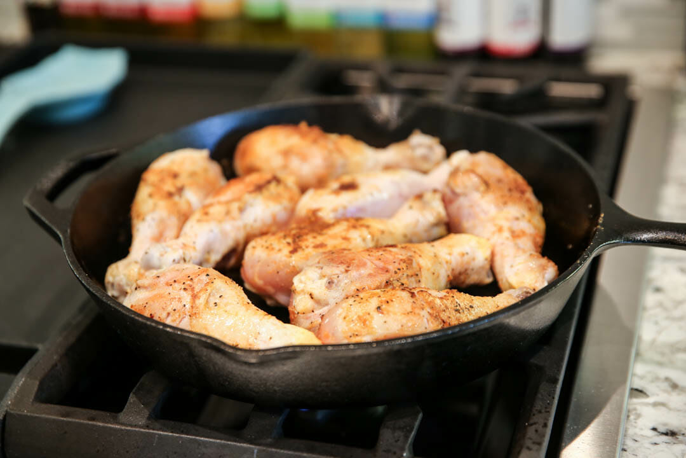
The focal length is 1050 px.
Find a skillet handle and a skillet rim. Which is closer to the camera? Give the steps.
Skillet handle: at (56, 187), depth ≈ 74.2 cm
Skillet rim: at (359, 345), depth ≈ 56.1 cm
Comparison: 56.1 < 74.2
Closer to the camera: skillet rim
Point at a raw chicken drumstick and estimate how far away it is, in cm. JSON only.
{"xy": [406, 312], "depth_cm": 60.0}
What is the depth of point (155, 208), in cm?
73.8
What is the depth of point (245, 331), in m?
0.609
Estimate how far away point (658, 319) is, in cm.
71.3
